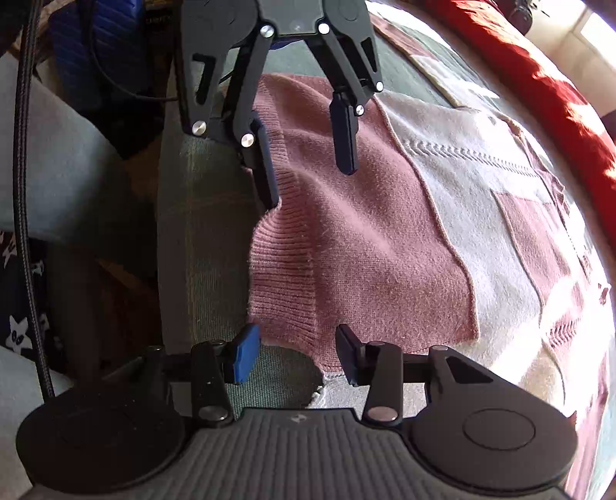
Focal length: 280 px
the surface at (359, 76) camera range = 7 inches.
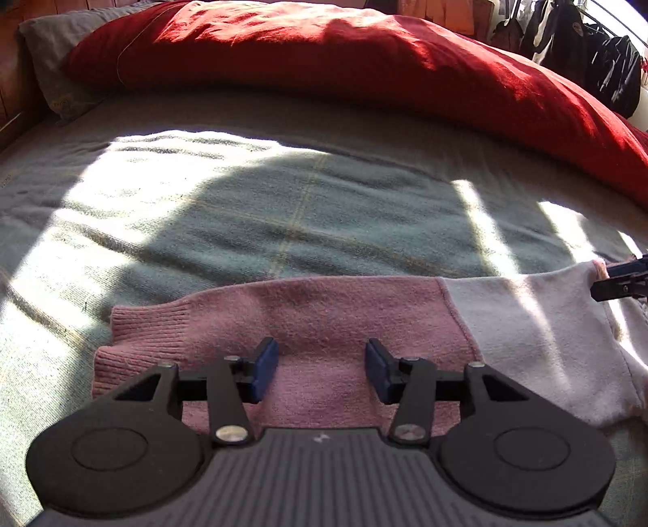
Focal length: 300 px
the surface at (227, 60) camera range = 15 inches.
